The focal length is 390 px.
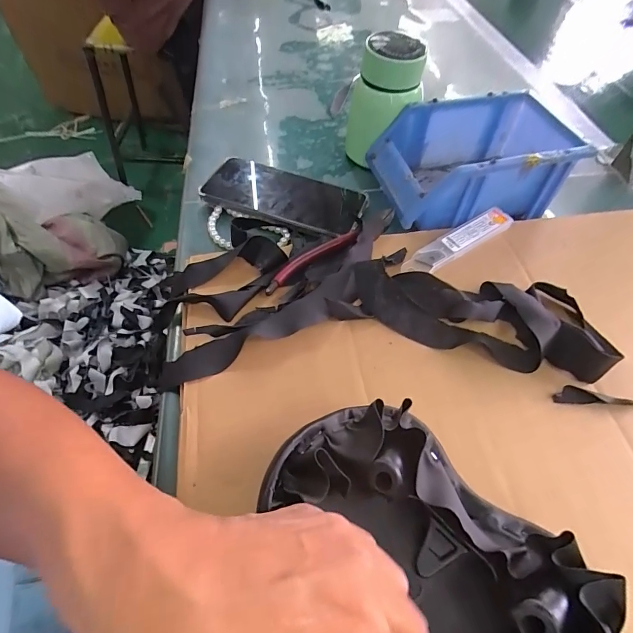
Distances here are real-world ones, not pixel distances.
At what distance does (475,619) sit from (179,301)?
0.922 feet

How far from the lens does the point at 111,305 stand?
3.754 ft

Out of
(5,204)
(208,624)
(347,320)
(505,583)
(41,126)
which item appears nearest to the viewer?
(208,624)

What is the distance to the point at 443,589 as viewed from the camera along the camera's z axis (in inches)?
7.35

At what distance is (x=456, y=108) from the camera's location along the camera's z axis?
412 millimetres

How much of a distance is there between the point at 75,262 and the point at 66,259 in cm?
3.6

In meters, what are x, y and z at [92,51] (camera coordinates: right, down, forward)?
(-0.713, -0.847, 1.240)

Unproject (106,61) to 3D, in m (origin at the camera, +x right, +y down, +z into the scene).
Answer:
(-0.837, -1.015, 1.551)

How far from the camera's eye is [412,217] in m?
0.366

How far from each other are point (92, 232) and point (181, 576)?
1.301m

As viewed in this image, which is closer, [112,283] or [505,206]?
[505,206]

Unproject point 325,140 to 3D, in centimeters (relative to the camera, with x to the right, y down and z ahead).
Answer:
(1.1, -22.6, 50.0)

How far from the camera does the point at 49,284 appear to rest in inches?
46.88

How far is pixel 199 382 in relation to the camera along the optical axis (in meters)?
0.281

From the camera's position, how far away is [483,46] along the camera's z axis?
0.870m

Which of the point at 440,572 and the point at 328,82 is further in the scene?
the point at 328,82

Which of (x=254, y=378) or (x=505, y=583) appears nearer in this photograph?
(x=505, y=583)

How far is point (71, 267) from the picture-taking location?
44.16 inches

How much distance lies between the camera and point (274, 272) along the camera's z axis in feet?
1.073

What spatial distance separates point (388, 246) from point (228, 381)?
19.3cm

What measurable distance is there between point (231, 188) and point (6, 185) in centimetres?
121.2

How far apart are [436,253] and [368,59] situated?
0.207m

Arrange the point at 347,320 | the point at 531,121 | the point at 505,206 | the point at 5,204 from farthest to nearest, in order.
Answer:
the point at 5,204 → the point at 531,121 → the point at 505,206 → the point at 347,320
